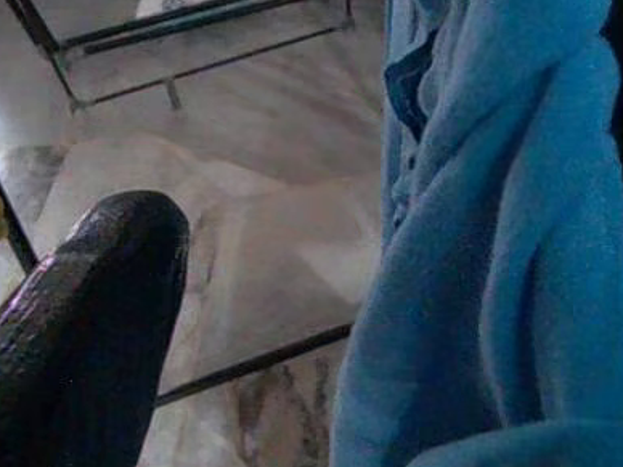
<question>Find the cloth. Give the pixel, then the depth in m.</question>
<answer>517,214, 0.061 metres</answer>
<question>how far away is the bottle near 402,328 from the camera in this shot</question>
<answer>I can't answer that: there isn't a bottle in the photo.</answer>
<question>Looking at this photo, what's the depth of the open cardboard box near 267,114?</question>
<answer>I can't find the open cardboard box in this picture.</answer>
